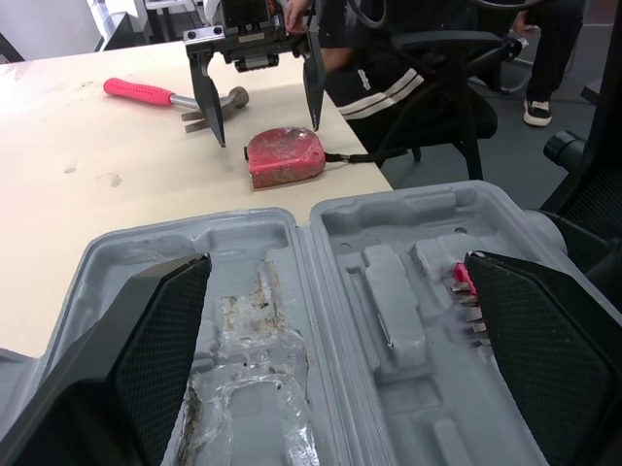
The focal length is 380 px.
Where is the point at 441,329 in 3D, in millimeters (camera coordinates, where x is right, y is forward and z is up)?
(67, 189, -48)

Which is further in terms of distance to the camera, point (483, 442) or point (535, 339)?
point (483, 442)

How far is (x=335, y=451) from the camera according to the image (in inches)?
5.46

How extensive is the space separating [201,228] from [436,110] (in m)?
0.80

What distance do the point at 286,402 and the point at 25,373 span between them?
11.3cm

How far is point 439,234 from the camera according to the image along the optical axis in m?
0.24

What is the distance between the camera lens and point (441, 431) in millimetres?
160

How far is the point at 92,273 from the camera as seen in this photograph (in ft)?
0.69

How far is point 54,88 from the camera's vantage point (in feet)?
1.62

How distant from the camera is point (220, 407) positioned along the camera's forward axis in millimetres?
163

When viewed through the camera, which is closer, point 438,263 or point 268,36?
point 438,263

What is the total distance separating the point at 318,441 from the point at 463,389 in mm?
72

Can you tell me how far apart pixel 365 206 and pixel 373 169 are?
0.289 feet

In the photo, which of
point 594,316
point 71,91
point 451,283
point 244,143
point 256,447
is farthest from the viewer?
point 71,91

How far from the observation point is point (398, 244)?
0.763 ft

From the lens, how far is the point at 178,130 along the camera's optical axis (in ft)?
1.25

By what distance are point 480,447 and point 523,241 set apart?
11.4cm

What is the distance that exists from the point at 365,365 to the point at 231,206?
169 mm

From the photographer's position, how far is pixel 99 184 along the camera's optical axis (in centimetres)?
31.5

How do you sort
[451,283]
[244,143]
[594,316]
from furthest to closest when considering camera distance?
1. [244,143]
2. [451,283]
3. [594,316]

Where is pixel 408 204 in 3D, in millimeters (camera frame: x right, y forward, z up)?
(62, 233, 18)

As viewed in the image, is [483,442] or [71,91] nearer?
[483,442]

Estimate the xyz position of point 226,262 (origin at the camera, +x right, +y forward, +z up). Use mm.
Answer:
(-48, 227, -17)
